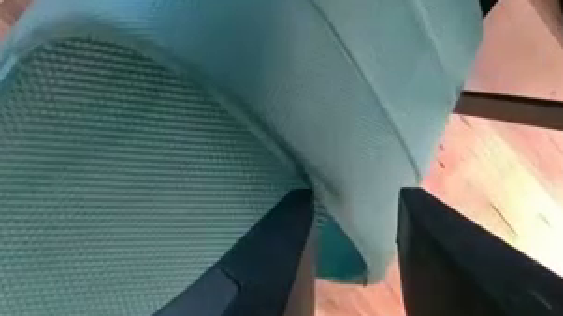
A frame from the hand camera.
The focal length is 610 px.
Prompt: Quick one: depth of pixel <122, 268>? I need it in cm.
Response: approximately 13.1 cm

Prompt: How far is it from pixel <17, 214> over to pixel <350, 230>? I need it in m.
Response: approximately 0.065 m

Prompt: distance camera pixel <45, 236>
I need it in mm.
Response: approximately 124 mm

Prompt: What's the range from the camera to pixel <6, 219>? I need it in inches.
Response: approximately 4.8 in

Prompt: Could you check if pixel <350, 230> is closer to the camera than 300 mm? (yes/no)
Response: yes

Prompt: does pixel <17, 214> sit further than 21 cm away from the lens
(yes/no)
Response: no

